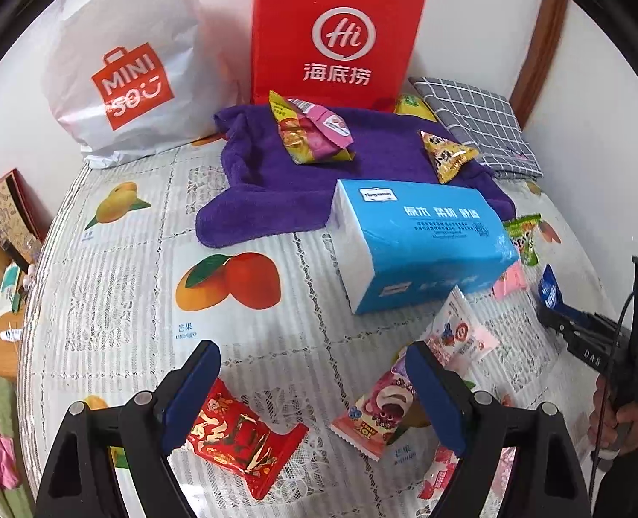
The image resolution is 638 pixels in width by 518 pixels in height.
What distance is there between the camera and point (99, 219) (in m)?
0.209

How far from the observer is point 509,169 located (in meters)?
0.364

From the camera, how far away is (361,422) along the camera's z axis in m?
0.134

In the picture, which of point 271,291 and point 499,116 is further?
point 499,116

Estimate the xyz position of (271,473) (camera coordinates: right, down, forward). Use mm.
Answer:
(-26, 120, 110)

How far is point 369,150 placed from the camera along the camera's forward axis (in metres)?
0.330

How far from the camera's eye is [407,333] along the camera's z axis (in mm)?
186

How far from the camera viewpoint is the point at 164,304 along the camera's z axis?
0.562ft

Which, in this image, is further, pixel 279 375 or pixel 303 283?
pixel 303 283

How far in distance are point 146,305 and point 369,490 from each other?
0.206 metres

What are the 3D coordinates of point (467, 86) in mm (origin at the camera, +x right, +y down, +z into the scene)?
(324, -383, 414)

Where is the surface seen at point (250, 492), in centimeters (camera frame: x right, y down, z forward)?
(-3.7, 12.7, 9.7)

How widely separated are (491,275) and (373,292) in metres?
0.124

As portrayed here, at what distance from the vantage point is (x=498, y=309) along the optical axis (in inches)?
8.36

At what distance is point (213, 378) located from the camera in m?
0.094

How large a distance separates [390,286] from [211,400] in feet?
0.428

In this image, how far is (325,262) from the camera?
21.5 centimetres

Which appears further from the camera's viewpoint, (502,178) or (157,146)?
(502,178)

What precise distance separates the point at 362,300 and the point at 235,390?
4.05 inches

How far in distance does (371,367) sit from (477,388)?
9.5cm

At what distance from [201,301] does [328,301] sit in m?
0.095

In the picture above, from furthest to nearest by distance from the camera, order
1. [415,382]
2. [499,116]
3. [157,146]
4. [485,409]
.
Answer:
[499,116] → [157,146] → [415,382] → [485,409]

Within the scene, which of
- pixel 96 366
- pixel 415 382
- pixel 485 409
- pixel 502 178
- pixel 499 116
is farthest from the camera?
pixel 499 116
